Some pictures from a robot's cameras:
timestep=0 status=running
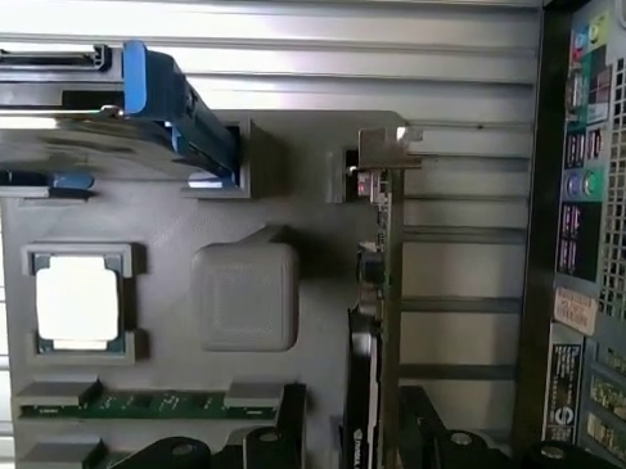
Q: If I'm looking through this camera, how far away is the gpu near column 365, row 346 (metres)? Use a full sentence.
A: From where the picture was taken, the gpu near column 365, row 346 is about 0.203 m away.
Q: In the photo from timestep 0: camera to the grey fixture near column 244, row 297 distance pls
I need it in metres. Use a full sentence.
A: From the look of it, the grey fixture near column 244, row 297 is 0.135 m from the camera.
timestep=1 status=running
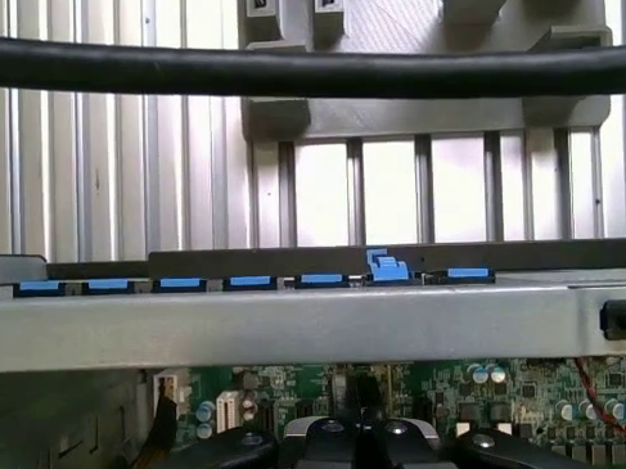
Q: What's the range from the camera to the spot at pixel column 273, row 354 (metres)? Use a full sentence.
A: The z-distance from the camera to the spot at pixel column 273, row 354 is 0.117 m.
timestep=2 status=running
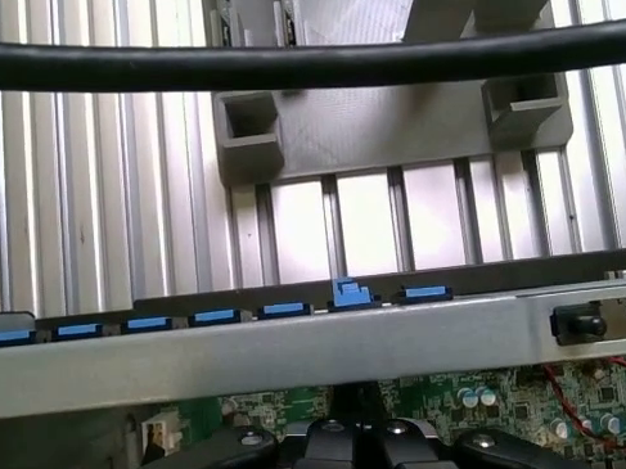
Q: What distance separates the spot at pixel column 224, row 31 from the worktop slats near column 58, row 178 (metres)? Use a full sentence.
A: Measured point to point, the spot at pixel column 224, row 31 and the worktop slats near column 58, row 178 are 0.133 m apart.
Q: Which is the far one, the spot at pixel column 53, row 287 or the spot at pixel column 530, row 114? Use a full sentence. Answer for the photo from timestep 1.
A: Ranking the spot at pixel column 53, row 287 and the spot at pixel column 530, row 114 by depth, the farther comes out as the spot at pixel column 530, row 114.
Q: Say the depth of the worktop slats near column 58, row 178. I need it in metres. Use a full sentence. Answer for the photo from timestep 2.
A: The worktop slats near column 58, row 178 are at a depth of 0.307 m.
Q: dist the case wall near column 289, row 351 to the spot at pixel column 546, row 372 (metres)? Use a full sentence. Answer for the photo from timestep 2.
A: The case wall near column 289, row 351 and the spot at pixel column 546, row 372 sit about 0.194 m from each other.
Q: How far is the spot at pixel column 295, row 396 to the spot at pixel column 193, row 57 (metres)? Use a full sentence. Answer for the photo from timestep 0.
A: The distance separating the spot at pixel column 295, row 396 and the spot at pixel column 193, row 57 is roughly 0.208 m.
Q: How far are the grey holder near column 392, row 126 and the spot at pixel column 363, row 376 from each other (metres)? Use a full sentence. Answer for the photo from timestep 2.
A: As the crow flies, the grey holder near column 392, row 126 to the spot at pixel column 363, row 376 is 0.209 m.
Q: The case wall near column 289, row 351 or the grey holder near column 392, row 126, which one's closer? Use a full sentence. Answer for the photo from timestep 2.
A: Of the two, the grey holder near column 392, row 126 and the case wall near column 289, row 351, the one nearest the camera is the case wall.
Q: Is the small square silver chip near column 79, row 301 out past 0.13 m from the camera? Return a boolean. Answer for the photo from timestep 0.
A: true
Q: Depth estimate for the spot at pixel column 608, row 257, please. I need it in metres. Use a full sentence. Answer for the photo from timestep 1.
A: Seen from the camera, the spot at pixel column 608, row 257 lies at a depth of 0.267 m.
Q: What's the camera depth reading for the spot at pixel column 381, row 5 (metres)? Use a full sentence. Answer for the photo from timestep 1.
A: The spot at pixel column 381, row 5 sits 0.292 m from the camera.
